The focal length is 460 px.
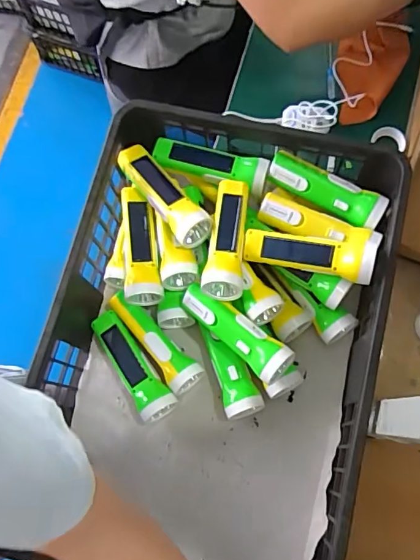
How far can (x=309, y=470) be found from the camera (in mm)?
578

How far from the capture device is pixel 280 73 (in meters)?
0.88

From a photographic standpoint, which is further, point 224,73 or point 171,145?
point 224,73

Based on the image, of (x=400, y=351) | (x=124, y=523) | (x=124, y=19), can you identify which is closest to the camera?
(x=124, y=523)

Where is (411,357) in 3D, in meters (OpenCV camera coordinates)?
(0.300, 0.117, 0.657)

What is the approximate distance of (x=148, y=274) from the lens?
0.63 metres

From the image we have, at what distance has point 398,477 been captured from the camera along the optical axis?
591mm

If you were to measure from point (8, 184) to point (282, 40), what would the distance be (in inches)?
49.63

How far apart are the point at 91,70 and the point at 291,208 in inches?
56.35

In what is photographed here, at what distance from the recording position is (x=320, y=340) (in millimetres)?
652

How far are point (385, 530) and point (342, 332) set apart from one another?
270 millimetres

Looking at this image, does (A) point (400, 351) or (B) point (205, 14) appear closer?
(A) point (400, 351)

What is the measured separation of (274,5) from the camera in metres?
0.72

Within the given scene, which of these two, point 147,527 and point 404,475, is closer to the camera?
point 147,527

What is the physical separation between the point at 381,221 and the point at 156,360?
36.5 cm

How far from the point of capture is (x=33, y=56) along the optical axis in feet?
6.01

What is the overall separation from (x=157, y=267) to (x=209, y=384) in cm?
18.1

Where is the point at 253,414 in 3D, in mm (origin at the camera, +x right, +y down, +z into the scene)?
(62, 191, 630)

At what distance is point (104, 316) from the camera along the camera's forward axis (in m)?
0.67

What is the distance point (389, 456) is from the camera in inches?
23.92

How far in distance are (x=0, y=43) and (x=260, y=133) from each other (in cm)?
175.7

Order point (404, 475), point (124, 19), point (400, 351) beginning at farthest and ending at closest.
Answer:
point (124, 19) → point (400, 351) → point (404, 475)

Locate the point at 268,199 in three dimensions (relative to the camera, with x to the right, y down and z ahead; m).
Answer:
(0.083, -0.108, 0.648)
